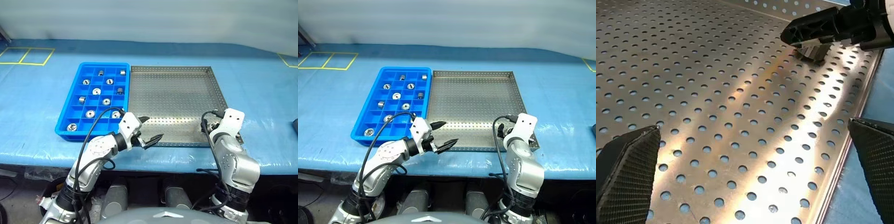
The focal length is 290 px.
**What distance separates the perforated floor seen at [676, 61] from the camera? A rough figure will do.**
I'd say 12 inches.

**What distance separates the point at [724, 192] from the camera? A rough figure will do.**
I'd say 7 inches.

**What distance separates the point at [728, 43] from the camera? A rough figure will do.**
I'd say 13 inches.

**What distance separates the point at [810, 32] from the camera? A rough figure will do.**
I'd say 11 inches.

**What distance separates the point at [738, 113] from the camera? A rough figure will do.**
I'd say 10 inches.

